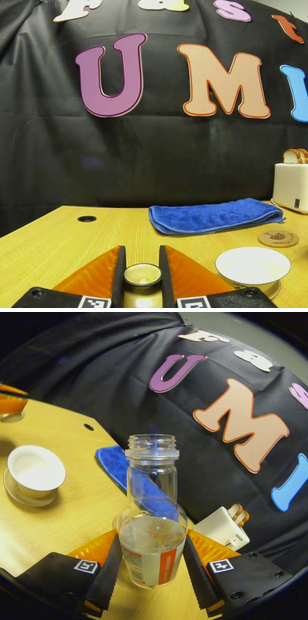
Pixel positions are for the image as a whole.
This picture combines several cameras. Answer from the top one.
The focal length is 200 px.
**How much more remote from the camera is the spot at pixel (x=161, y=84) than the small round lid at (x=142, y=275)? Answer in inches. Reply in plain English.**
The spot at pixel (x=161, y=84) sits deeper in the scene than the small round lid at (x=142, y=275), by 19.7 inches.

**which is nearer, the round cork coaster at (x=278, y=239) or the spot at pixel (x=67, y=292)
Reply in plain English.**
Weighing the round cork coaster at (x=278, y=239) against the spot at pixel (x=67, y=292) for camera distance, the nearer is the spot at pixel (x=67, y=292).

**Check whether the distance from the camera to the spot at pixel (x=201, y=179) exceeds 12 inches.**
yes

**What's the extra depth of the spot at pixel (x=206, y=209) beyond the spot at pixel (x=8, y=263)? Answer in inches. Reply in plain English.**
The camera's distance to the spot at pixel (x=206, y=209) is greater than its distance to the spot at pixel (x=8, y=263) by 11.2 inches.

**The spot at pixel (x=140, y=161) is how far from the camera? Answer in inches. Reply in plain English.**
The range from the camera to the spot at pixel (x=140, y=161) is 24.3 inches.

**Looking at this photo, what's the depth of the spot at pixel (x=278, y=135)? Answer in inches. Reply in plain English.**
Looking through the camera, the spot at pixel (x=278, y=135) is about 24.3 inches away.

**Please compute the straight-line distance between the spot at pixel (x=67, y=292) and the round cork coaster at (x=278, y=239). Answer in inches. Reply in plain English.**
The segment joining the spot at pixel (x=67, y=292) and the round cork coaster at (x=278, y=239) has a length of 15.2 inches.

